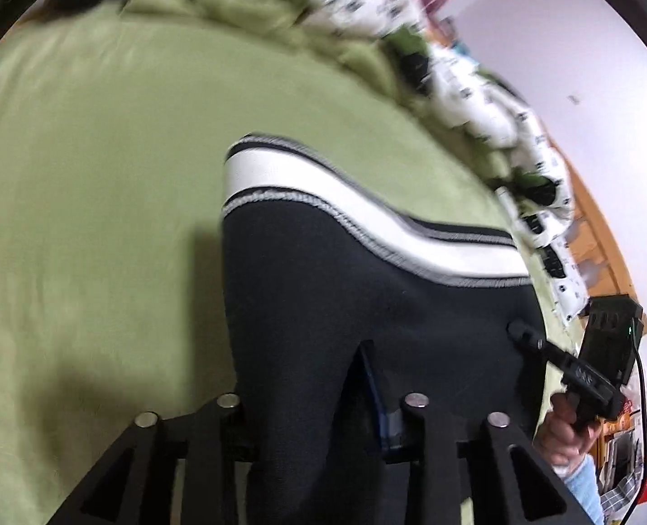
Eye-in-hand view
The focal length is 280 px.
Who is nearer to the camera, point (179, 408) or point (134, 233)?
[A] point (179, 408) [B] point (134, 233)
A

From the camera, how far is point (96, 347)?
[A] 65 mm [B] 21 mm [C] 37 mm [D] 113 mm
D

What's the camera depth reading for point (525, 352)?
[A] 113 mm [B] 204 mm
B

Point (458, 186) vs point (546, 276), which is nearer the lens?
[A] point (458, 186) [B] point (546, 276)
A

How far does point (208, 203) lie from the point of view of this shot?
[A] 1876 mm [B] 202 mm [C] 893 mm [D] 425 mm
B

what's the real distance point (546, 276) to point (458, 186)
[A] 644 mm [B] 302 mm
A

